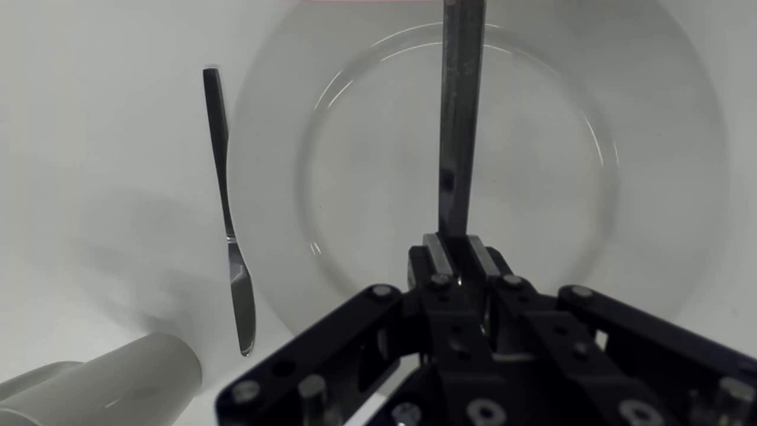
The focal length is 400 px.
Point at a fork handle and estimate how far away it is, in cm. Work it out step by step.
Position in the image: (461, 106)
Edge pixels: (441, 116), (477, 119)
Size in the image = sqrt((477 - 441)^2 + (119 - 116)^2) = 36 px
Physical size ≈ 1.4 cm
Distance = focal length * physical size / size in the image = 400 * 1.4 / 36 = 15.6 cm
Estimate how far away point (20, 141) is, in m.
0.32
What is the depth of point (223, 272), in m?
0.29
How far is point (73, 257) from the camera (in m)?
0.33
